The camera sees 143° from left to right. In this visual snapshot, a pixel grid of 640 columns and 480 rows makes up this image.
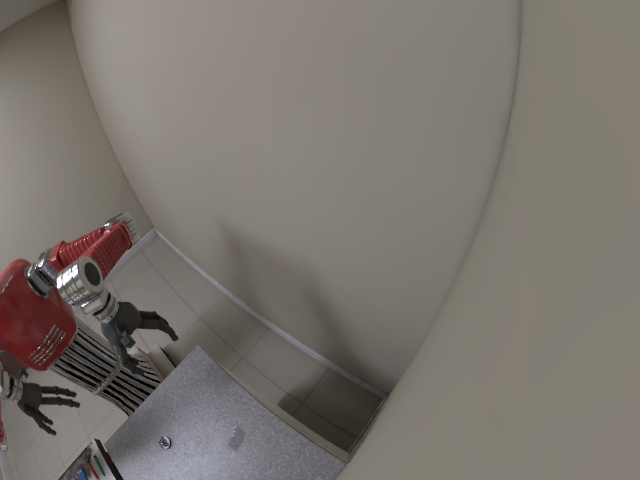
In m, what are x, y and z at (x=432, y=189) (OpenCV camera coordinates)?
(0.154, -0.069, 0.323)

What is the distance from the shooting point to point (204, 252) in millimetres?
1373

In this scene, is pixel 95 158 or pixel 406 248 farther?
pixel 95 158

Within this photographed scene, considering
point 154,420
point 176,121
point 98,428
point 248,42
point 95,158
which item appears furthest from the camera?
point 95,158

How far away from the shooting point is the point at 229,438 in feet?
1.513

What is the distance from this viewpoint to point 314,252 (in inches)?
24.35

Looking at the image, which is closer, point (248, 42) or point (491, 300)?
point (491, 300)

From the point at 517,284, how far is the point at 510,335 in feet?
0.063

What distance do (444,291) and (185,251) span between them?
1.878m

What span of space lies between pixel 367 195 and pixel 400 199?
0.189 feet

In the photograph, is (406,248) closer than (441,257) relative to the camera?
No

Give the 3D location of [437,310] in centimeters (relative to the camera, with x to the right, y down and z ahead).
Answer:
(24.0, 14.4, 47.4)

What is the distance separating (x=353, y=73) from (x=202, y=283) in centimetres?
187.6

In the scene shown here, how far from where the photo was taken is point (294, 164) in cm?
46.1

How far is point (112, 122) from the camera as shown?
45.75 inches

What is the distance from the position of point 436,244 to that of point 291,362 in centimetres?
122.0

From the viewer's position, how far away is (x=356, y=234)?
1.583 ft

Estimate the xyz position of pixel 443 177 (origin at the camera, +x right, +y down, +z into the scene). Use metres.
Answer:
(0.161, -0.081, 0.301)

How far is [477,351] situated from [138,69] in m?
1.037

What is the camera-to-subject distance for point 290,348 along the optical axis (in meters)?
1.392

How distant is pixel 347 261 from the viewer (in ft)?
1.831

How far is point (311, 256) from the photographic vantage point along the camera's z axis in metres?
0.640

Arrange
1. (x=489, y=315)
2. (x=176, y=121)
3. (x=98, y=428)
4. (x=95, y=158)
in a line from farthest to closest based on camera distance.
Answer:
(x=95, y=158), (x=98, y=428), (x=176, y=121), (x=489, y=315)
